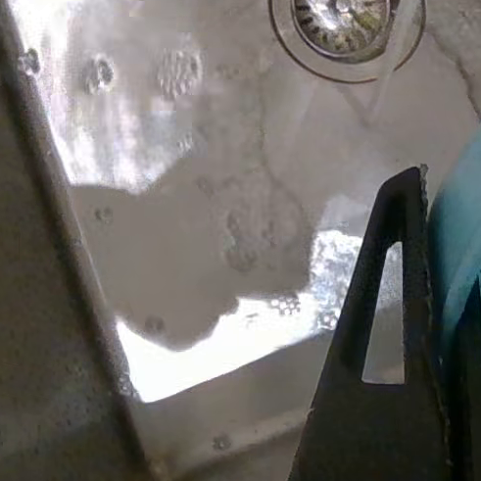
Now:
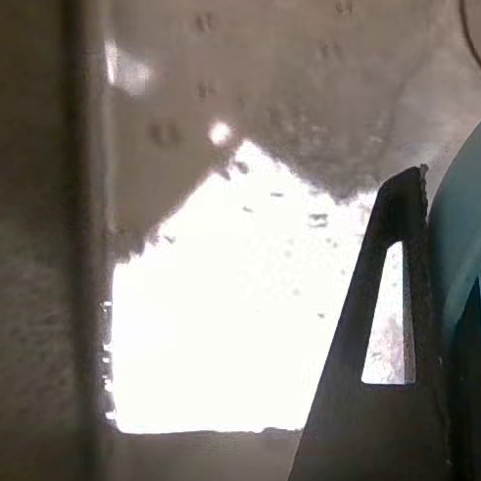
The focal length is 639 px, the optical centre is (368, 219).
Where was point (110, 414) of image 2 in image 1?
[133, 391]
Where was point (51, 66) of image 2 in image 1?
[20, 154]
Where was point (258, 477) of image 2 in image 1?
[258, 403]
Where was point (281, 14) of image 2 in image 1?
[162, 79]
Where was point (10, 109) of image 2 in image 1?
[4, 174]
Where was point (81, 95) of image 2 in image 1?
[45, 173]
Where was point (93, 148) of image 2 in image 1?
[63, 206]
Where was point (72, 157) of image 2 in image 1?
[51, 213]
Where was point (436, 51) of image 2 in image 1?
[273, 69]
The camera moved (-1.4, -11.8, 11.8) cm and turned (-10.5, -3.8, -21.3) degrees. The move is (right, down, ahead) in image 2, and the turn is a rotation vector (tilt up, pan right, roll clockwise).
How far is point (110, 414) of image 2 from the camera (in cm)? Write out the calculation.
In image 1: (133, 391)
Lens distortion: small
Without the rotation = (133, 391) rotated by (10.5, 3.8, 21.3) degrees = (160, 186)
Disparity in y = 186 - 414 = -228 px
Pixels from centre = 186 - 219 = -33 px
Depth = (focal length * move down - pixels from centre * move ahead) / disparity = (639 * (-11.8) - (-33) * 11.8) / (-228) = (-7540.2 - (-389.4)) / (-228) = -7150.8 / (-228) = 31.4 cm
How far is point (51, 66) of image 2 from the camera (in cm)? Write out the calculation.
In image 1: (20, 154)
Lens distortion: small
Without the rotation = (20, 154) rotated by (10.5, 3.8, 21.3) degrees = (125, -80)
Disparity in y = -80 - 66 = -146 px
Pixels from centre = -80 - 219 = -299 px
Depth = (focal length * move down - pixels from centre * move ahead) / disparity = (639 * (-11.8) - (-299) * 11.8) / (-146) = (-7540.2 - (-3528.2)) / (-146) = -4012 / (-146) = 27.5 cm
